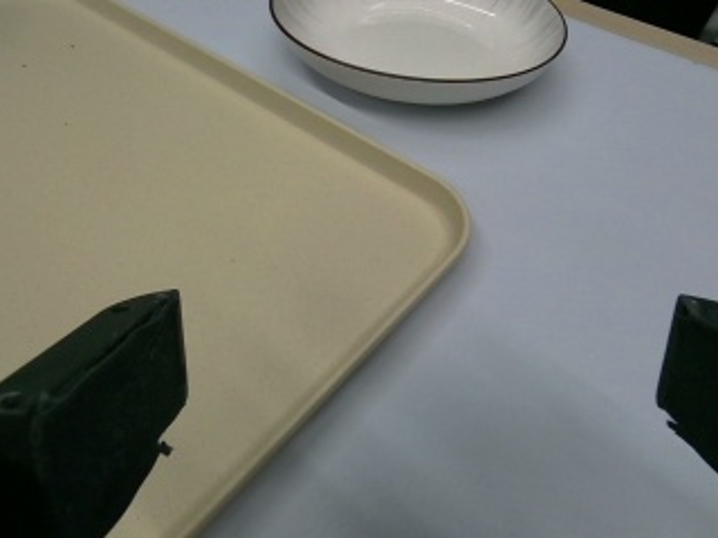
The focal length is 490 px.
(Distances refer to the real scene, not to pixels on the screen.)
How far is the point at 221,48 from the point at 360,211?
17.4 centimetres

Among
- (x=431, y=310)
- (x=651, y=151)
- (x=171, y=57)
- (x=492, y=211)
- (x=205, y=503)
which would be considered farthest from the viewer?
(x=171, y=57)

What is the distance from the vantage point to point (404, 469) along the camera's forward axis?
0.519 ft

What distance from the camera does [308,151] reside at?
248mm

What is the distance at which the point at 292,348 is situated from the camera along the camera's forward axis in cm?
18.0

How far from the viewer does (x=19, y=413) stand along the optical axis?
55 millimetres

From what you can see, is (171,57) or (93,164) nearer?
(93,164)

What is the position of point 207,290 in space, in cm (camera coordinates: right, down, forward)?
(-6.0, 0.8, 19.5)

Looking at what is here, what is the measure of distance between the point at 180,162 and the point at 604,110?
0.246 m

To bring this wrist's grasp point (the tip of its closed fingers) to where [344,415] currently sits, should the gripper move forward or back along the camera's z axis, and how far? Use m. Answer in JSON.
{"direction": "forward", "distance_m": 0.057}

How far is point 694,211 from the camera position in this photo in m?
0.240

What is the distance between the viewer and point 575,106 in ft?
0.962

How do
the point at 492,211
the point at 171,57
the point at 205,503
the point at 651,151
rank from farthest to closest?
1. the point at 171,57
2. the point at 651,151
3. the point at 492,211
4. the point at 205,503

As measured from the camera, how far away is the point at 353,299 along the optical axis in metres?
0.194

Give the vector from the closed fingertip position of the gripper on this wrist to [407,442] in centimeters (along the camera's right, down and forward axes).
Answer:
(0.5, 5.2, 5.1)

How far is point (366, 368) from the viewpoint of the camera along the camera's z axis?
0.180 metres

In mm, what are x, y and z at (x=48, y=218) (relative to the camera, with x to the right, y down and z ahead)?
(-136, -22, 215)

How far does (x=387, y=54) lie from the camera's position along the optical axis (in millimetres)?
319

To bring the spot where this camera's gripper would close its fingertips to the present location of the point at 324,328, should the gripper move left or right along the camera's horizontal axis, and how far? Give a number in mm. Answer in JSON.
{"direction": "left", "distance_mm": 25}

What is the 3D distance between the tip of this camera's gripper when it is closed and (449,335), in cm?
8.4

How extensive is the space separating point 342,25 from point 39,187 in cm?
22.0

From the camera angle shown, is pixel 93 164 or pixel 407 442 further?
pixel 93 164

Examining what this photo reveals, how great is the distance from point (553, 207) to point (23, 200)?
0.247m

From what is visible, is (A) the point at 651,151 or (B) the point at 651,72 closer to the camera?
(A) the point at 651,151

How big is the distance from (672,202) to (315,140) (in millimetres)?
186

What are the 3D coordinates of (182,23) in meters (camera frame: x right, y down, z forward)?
(-0.120, -0.168, 0.335)

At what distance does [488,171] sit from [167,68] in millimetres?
198
